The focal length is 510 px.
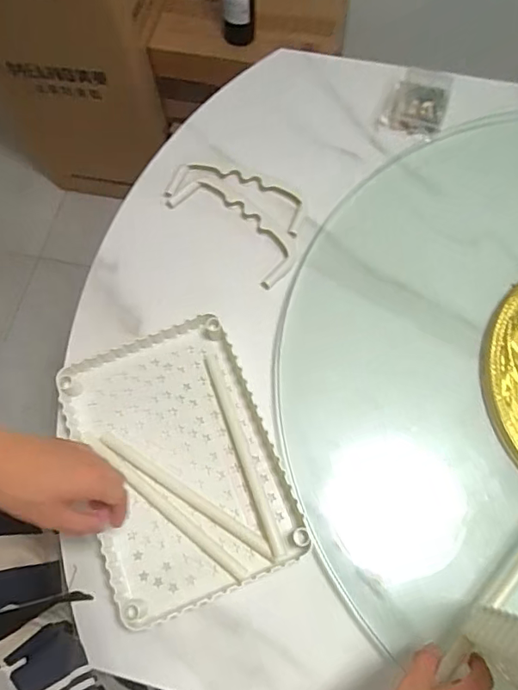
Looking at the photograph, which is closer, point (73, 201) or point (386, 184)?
point (386, 184)

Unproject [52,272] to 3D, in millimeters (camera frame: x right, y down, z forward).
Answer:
(-642, -227, 1601)

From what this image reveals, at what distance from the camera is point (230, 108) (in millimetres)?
727

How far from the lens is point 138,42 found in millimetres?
1209

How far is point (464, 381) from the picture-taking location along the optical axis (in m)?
0.58

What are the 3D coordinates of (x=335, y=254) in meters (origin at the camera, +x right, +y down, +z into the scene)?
(0.097, -0.116, 0.657)

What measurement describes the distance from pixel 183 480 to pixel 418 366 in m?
0.29

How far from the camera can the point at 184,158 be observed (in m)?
0.71

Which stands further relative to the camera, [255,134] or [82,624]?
[255,134]

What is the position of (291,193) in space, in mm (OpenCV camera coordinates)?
(43, -201, 679)

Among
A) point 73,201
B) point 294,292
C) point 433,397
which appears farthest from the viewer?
point 73,201

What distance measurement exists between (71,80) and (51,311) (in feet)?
2.33

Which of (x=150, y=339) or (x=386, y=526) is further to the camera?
(x=150, y=339)

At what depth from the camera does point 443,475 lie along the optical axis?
0.54 meters

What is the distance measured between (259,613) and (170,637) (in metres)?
0.09

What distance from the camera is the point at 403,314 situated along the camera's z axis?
0.62 meters

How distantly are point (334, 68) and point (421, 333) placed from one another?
0.43 m

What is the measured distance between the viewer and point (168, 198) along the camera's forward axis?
0.69 meters

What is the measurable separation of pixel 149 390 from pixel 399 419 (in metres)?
0.28

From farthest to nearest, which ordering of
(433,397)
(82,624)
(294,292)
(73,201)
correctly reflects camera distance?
1. (73,201)
2. (294,292)
3. (433,397)
4. (82,624)

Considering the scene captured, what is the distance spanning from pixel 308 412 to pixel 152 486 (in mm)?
189

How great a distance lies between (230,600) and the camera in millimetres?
510

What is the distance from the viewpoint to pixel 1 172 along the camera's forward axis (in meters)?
1.67
